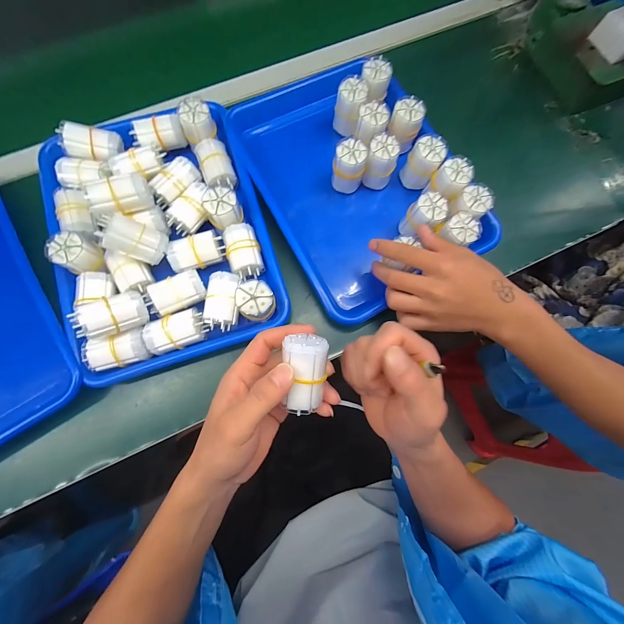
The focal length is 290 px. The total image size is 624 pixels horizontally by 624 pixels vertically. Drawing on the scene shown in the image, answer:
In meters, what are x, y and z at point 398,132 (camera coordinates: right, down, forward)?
(0.111, -0.230, 0.371)

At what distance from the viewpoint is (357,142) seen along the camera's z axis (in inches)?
13.46

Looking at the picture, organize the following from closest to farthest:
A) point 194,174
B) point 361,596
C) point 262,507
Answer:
point 361,596 < point 194,174 < point 262,507

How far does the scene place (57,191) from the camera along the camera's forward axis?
34.8 centimetres

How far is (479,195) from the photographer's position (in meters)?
0.334

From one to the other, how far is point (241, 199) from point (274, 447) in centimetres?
38.0

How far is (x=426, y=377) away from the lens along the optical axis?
21.1cm

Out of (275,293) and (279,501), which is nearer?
(275,293)

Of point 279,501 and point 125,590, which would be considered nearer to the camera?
point 125,590

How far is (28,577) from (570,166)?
1.252 meters

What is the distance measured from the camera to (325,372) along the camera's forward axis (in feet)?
0.825

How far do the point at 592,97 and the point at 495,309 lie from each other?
44.1cm

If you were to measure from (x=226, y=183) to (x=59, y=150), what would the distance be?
211 millimetres

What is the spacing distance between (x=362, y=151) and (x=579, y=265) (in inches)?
23.80

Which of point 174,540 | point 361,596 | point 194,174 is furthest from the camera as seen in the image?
point 194,174

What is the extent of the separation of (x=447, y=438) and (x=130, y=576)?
1.106 metres

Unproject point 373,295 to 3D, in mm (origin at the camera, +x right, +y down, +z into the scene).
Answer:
(77, -20, 360)

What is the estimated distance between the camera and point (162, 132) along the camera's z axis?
37.0 cm

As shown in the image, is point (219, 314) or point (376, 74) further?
point (376, 74)

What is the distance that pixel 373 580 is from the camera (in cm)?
31.9

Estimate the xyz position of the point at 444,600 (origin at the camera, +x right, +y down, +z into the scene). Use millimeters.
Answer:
(102, 222, 222)

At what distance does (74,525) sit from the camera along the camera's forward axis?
0.746 metres

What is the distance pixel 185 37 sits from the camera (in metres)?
0.655
